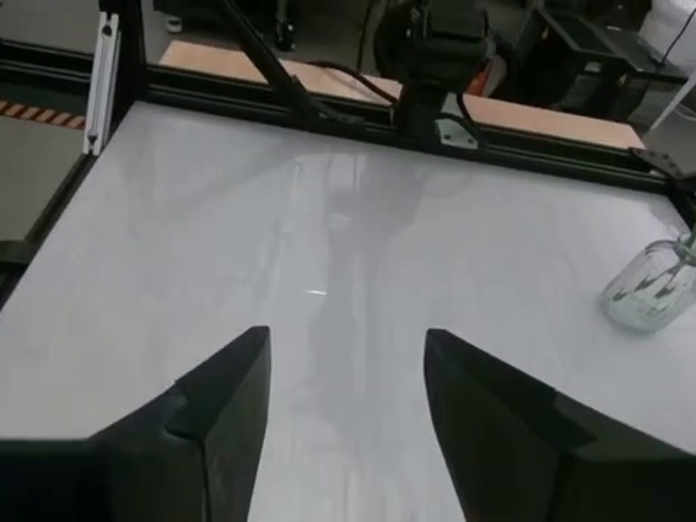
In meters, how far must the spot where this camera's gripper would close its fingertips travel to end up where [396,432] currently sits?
0.28

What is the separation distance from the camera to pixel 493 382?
80 mm

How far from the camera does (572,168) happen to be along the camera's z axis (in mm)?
644

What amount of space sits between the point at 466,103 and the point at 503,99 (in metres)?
1.77

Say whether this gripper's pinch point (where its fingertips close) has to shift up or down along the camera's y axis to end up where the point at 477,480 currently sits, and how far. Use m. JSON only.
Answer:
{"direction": "down", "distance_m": 0.018}

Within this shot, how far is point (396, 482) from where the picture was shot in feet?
1.10

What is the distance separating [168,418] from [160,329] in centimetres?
33.5

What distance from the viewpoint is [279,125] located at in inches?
23.28

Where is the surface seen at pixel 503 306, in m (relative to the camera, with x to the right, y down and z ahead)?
(0.150, 0.045, 0.472)

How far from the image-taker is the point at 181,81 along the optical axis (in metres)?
0.59

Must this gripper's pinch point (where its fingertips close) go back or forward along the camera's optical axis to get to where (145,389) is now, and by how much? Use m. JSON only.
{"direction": "forward", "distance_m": 0.223}

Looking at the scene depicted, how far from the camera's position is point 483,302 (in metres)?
0.47

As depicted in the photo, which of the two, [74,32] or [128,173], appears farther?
[74,32]

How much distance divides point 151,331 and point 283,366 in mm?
110

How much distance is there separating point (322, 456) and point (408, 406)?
0.268ft

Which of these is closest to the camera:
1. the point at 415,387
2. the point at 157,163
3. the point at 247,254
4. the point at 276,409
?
the point at 276,409

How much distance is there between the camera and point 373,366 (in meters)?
0.39

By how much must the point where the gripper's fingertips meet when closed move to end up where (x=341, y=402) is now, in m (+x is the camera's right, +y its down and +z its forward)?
(-0.007, 0.091, 0.255)

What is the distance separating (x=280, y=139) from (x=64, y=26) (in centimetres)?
241.2

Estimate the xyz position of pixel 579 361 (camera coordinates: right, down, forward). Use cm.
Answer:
(21.0, 9.2, 44.7)

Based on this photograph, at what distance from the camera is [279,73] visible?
0.55 metres

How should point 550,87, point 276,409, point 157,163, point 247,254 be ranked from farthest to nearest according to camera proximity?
point 550,87
point 157,163
point 247,254
point 276,409

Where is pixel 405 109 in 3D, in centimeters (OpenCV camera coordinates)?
(6.9, -18.7, 58.7)

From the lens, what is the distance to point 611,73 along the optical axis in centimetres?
201.4

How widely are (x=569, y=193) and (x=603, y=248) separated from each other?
0.10 m

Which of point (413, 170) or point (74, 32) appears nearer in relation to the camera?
point (413, 170)

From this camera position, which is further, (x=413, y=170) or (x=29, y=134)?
(x=29, y=134)
